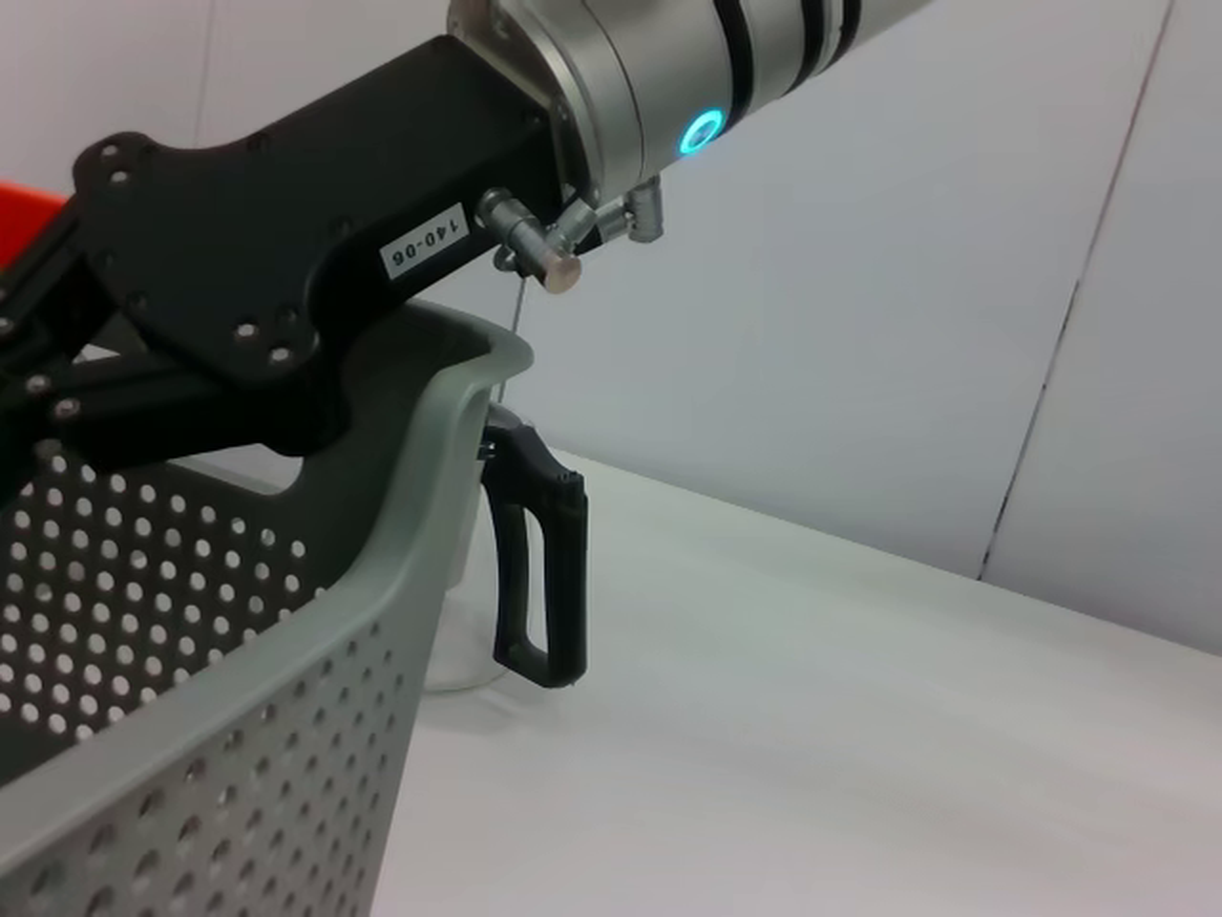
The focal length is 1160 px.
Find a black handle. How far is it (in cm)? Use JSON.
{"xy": [524, 476], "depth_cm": 46.6}
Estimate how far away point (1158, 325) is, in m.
0.78
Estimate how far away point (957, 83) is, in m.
0.78
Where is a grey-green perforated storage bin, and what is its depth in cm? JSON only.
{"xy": [214, 640], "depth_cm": 33.1}
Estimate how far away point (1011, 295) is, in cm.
79.6
